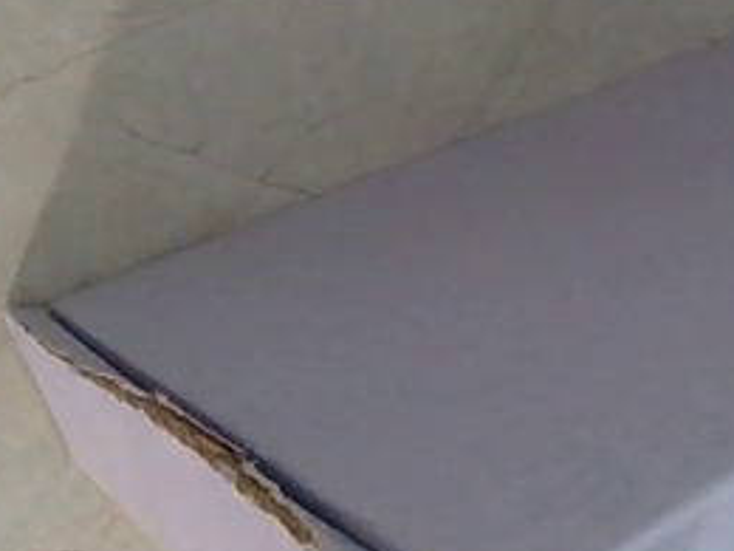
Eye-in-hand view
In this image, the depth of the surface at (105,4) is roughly 7.5 in.
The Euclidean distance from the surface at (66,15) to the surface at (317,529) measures 4.5 in.
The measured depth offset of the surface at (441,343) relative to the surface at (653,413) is 1.1 in.
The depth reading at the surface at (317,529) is 4.3 in.
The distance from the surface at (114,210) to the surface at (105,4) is 1.4 in.
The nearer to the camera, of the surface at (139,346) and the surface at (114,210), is the surface at (139,346).
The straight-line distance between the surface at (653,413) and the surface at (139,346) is 3.2 in.
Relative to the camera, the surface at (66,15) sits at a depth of 7.4 in.
